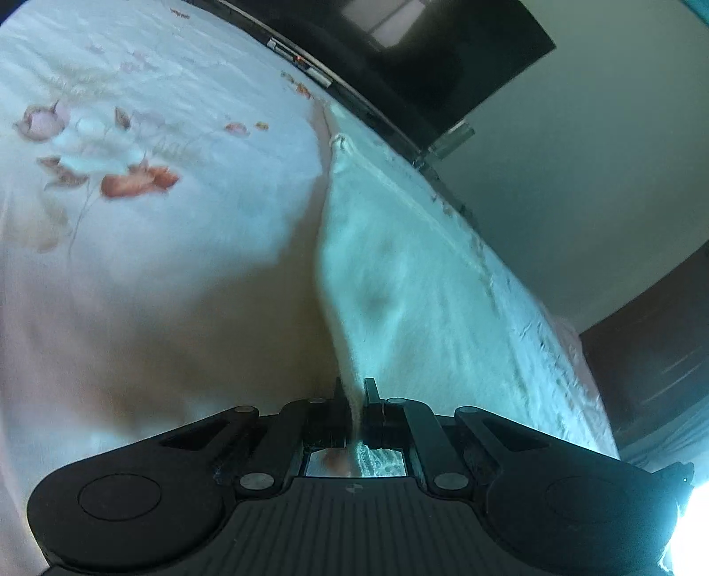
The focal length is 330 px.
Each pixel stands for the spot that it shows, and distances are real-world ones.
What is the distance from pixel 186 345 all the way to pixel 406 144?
1.159 metres

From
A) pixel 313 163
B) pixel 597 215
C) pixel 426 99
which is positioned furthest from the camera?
pixel 597 215

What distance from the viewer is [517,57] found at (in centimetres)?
77.9

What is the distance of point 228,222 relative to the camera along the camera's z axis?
0.545ft

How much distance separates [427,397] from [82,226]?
0.723 feet

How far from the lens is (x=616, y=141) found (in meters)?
1.095

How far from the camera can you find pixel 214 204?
16.5 cm

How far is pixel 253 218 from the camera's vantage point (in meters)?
0.184

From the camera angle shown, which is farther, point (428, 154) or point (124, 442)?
point (428, 154)

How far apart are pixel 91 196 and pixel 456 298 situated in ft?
1.179

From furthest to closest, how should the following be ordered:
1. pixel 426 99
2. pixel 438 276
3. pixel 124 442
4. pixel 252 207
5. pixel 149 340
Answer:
pixel 426 99
pixel 438 276
pixel 252 207
pixel 149 340
pixel 124 442

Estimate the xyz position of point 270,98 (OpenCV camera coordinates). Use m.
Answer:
(-0.096, -0.239, 0.316)

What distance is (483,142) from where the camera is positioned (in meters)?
1.245

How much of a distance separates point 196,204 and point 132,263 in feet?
0.186

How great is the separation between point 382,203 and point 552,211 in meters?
1.496

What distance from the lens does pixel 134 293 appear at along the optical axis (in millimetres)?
106

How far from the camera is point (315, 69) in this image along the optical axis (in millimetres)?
894

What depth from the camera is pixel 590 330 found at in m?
1.860

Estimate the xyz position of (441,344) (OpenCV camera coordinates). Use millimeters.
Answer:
(74, 32, 276)

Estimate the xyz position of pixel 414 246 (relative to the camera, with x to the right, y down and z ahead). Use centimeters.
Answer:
(6.5, -6.6, 35.6)

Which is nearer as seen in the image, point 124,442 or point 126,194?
point 124,442

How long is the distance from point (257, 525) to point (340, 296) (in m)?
0.162

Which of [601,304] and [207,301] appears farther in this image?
[601,304]
